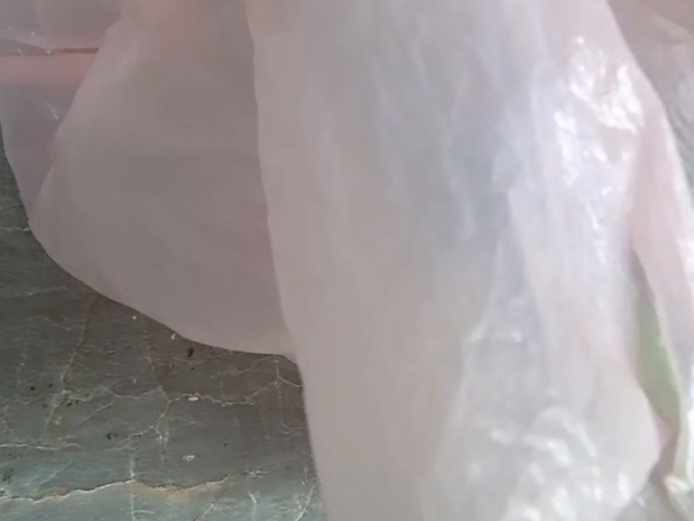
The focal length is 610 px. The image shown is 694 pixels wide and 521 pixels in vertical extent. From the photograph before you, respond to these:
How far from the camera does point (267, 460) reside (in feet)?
0.822

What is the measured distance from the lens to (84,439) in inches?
8.83

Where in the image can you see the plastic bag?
(431,155)

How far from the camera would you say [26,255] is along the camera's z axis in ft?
0.736

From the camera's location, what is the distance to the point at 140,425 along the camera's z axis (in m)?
0.233
